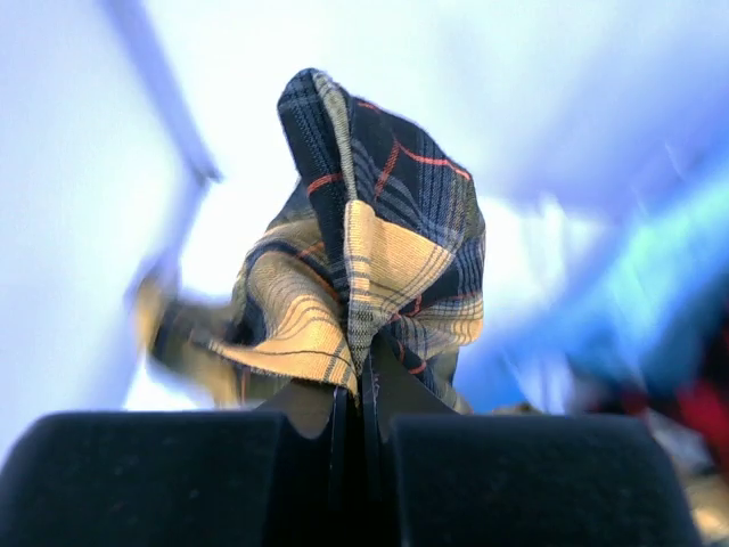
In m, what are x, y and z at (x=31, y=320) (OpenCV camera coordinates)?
(-0.356, 0.046, 0.467)

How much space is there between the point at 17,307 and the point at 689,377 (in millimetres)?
674

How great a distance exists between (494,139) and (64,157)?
1.802 ft

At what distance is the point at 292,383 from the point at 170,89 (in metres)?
0.678

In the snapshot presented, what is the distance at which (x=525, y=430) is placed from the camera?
3.4cm

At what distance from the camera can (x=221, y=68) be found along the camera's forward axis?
2.037 feet

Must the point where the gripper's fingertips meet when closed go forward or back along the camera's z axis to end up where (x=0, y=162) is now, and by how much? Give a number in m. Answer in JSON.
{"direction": "forward", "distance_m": 0.261}

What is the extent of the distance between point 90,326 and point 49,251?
4.69 inches

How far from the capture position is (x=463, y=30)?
0.518m

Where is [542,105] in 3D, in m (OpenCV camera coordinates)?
(0.234, -0.228, 0.584)

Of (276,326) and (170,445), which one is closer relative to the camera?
(170,445)

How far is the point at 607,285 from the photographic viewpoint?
360 mm

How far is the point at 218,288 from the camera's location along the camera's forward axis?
70.2 cm

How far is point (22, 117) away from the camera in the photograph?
1.393ft

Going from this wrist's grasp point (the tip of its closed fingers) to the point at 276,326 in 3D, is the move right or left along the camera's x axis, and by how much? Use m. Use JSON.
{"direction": "left", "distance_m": 0.021}

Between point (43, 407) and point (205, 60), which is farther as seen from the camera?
point (205, 60)

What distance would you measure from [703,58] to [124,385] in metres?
0.848

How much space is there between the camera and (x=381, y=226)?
0.128 meters

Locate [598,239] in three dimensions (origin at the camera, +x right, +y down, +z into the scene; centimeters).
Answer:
(38.5, -6.3, 73.1)

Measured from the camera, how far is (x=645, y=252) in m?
0.337

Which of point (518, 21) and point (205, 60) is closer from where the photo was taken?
point (518, 21)

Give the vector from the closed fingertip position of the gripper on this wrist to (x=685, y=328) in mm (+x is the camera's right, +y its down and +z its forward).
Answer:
(307, 30, 270)

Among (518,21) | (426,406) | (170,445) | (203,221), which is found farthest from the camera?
(203,221)

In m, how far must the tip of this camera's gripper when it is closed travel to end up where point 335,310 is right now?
0.038

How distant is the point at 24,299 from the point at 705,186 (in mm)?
643

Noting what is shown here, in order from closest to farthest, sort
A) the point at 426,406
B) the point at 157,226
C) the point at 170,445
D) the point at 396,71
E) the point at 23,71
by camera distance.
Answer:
the point at 170,445, the point at 426,406, the point at 23,71, the point at 396,71, the point at 157,226

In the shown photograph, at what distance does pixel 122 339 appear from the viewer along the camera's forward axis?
2.033ft
